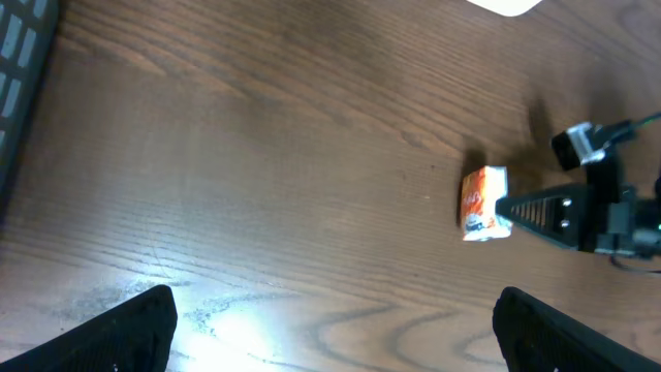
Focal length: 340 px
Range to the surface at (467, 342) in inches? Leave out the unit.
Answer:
16.3
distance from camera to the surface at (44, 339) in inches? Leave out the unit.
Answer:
11.0
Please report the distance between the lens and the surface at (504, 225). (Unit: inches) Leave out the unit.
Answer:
13.8
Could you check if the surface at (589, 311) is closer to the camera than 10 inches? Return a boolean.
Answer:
false
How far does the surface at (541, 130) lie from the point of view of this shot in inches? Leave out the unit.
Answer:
17.2
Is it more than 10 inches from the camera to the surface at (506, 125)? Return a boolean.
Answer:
true
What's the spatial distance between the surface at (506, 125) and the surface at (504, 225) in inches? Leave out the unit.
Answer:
5.6
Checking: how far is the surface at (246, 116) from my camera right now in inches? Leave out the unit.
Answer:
12.7
